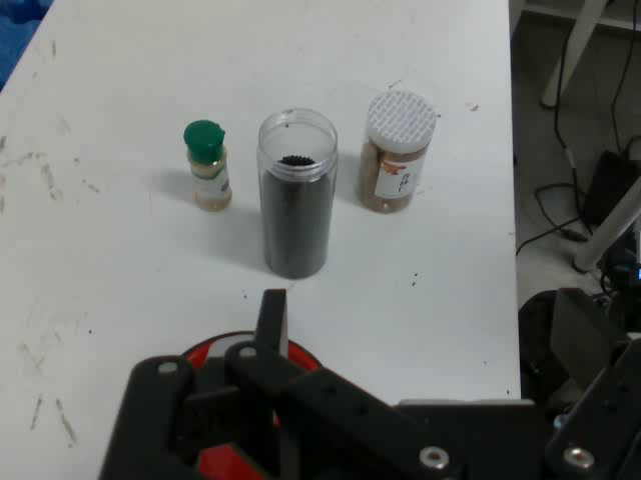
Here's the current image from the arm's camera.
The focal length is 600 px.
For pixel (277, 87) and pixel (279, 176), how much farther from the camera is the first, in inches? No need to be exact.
11 inches
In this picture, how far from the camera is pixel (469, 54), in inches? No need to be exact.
30 inches
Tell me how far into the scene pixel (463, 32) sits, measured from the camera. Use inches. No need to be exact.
31 inches
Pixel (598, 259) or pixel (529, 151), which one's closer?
pixel (598, 259)
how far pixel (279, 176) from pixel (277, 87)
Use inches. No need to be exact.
12 inches
